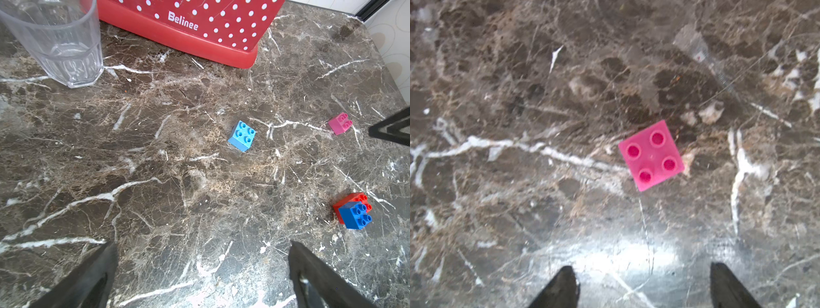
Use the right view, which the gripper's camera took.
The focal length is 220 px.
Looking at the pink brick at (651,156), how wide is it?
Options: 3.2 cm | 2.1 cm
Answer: 3.2 cm
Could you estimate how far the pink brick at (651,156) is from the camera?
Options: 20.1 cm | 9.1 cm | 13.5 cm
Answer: 13.5 cm
